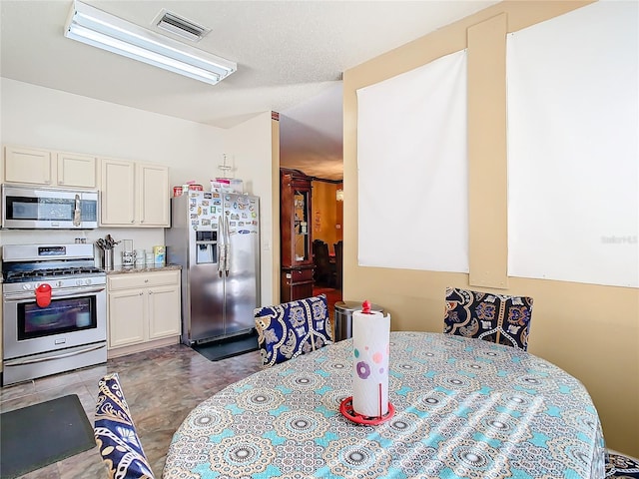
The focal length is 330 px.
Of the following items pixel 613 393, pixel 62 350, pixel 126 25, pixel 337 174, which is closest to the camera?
pixel 613 393

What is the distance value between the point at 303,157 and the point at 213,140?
2064mm

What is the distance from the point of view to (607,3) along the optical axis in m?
1.83

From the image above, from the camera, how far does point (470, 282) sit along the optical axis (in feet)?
7.78

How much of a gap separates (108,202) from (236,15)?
2532mm

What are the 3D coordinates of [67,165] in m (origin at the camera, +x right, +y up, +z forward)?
(-2.64, 0.78, 3.42)

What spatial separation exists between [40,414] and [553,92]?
413 cm

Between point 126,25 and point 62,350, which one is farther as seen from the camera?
point 62,350

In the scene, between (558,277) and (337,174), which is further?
(337,174)

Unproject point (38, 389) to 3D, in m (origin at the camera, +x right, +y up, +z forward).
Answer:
(-2.41, -1.29, 2.79)

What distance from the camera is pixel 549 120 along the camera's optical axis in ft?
6.61

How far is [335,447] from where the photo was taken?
850mm

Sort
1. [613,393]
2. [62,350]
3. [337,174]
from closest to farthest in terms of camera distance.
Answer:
[613,393], [62,350], [337,174]

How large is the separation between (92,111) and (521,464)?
15.9ft

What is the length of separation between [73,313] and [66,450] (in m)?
1.57

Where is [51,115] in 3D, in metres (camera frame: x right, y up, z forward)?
(-2.95, 1.37, 3.58)

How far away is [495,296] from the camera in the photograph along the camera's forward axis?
1831 mm

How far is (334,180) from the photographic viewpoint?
919cm

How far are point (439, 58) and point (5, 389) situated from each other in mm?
4527

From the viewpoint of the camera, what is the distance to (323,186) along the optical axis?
9.02 metres

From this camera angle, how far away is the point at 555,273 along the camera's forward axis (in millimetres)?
2018

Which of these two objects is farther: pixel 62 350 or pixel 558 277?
pixel 62 350

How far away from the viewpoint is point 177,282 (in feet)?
13.0
